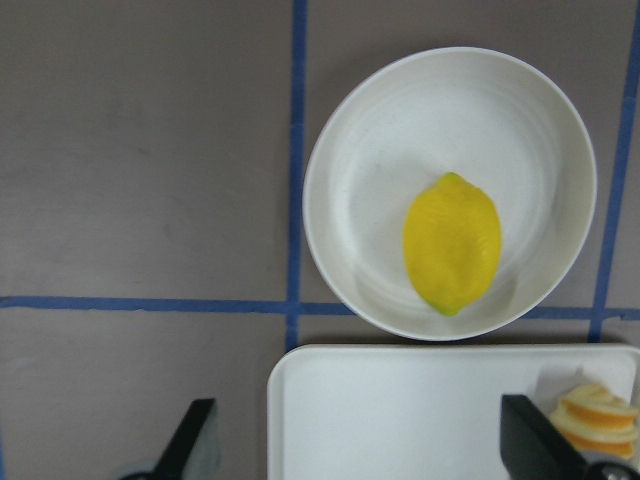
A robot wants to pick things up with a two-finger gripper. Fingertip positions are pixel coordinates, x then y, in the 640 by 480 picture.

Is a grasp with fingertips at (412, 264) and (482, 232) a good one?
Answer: No

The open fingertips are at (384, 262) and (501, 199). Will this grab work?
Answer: Yes

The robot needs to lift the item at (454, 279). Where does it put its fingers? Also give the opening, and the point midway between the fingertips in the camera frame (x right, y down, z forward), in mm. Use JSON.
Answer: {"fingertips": [[389, 276], [506, 220]], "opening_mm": 86, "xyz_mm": [85, 6, 316]}

